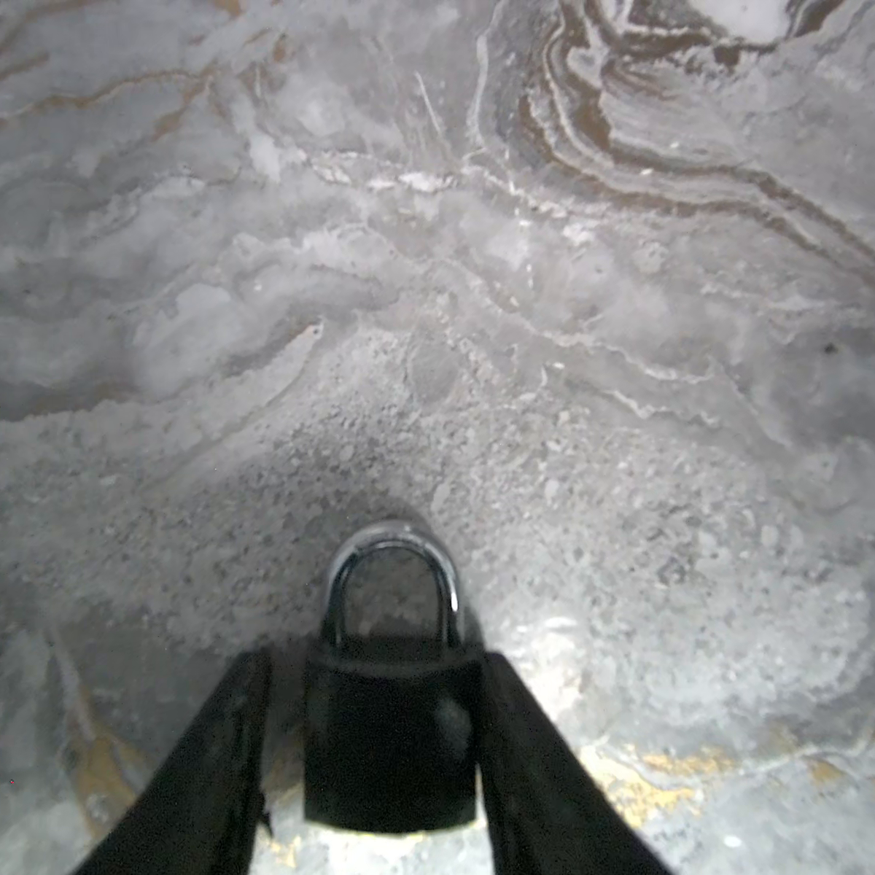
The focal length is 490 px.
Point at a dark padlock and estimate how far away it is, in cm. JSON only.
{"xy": [389, 690], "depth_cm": 8.4}
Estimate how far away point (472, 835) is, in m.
0.098
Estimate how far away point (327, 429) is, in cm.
9.8
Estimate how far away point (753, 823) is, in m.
0.099
